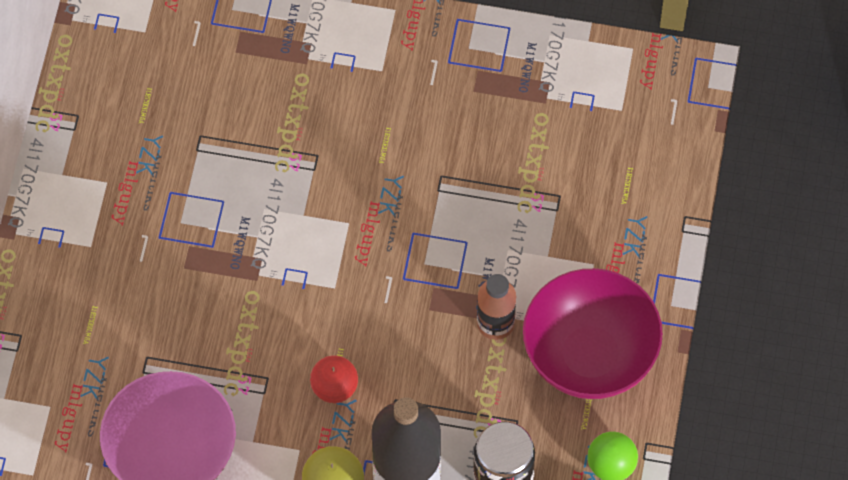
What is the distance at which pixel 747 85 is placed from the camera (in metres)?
5.74

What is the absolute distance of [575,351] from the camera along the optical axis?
14.891 ft

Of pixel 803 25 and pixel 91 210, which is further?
pixel 803 25

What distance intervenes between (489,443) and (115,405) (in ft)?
1.64

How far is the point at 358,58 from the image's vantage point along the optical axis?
4736 mm

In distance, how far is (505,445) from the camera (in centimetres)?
438.2

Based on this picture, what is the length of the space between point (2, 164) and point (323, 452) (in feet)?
2.00

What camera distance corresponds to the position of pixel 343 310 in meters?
4.57

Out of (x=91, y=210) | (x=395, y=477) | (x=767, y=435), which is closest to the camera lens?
(x=395, y=477)

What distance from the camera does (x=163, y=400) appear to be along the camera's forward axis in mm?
4487

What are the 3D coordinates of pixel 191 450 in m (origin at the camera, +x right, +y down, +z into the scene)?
(-0.310, 0.281, 4.478)

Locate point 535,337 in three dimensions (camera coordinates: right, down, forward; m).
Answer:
(0.150, 0.131, 4.517)

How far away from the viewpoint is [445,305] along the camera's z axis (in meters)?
4.57

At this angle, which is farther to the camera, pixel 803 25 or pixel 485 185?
pixel 803 25

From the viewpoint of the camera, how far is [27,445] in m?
4.49

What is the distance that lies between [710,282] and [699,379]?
0.18 metres

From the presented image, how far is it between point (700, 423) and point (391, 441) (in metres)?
1.36
